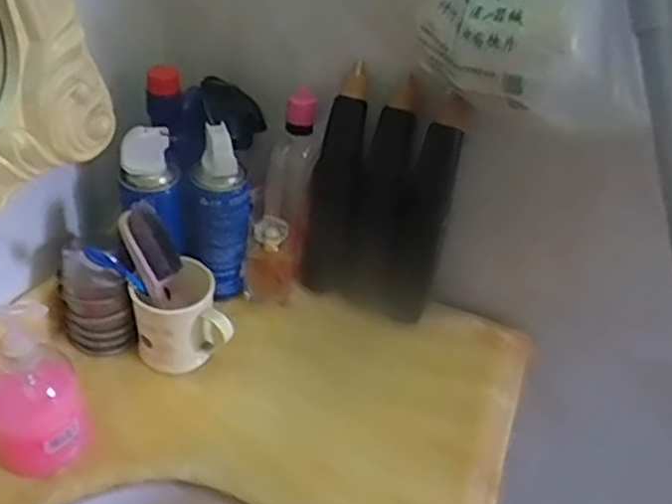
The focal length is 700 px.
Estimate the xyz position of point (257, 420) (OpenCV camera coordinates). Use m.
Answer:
(-0.077, 0.166, 0.688)

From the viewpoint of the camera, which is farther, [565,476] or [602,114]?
[565,476]

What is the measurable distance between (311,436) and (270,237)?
0.691 feet

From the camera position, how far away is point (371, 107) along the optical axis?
2.313ft

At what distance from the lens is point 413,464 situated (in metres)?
0.671

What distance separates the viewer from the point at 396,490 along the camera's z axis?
2.133 ft

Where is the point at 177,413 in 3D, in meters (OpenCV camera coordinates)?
(-0.156, 0.158, 0.680)

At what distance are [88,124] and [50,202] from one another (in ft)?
0.355

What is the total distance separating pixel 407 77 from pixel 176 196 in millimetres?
262

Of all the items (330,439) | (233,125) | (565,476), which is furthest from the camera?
(565,476)

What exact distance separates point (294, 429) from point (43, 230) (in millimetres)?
320

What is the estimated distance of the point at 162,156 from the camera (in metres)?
0.699

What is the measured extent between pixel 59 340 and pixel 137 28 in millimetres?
349

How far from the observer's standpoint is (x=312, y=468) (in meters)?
0.658

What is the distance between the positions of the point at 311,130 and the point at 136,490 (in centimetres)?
39.8

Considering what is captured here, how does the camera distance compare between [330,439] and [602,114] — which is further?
[330,439]

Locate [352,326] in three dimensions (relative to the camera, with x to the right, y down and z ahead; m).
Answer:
(0.018, 0.084, 0.791)

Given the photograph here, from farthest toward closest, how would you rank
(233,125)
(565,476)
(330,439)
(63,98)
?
(565,476) → (233,125) → (330,439) → (63,98)

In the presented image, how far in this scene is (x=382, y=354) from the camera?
2.518 feet

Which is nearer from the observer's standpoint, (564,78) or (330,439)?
(564,78)

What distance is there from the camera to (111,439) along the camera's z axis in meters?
0.650

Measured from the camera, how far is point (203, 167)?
704 mm

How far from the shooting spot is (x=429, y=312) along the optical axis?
840 millimetres
